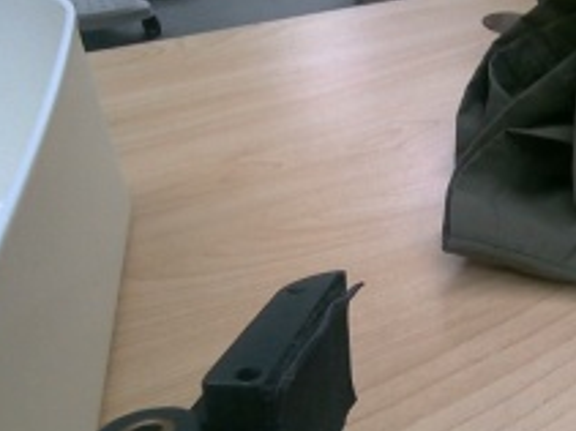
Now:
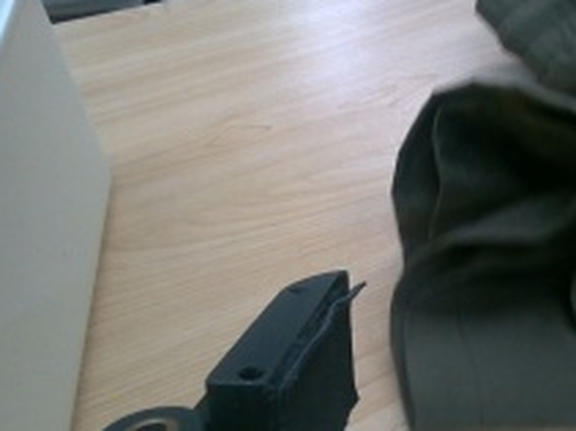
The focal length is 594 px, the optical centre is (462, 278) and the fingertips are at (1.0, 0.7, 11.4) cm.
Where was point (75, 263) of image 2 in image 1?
[99, 286]
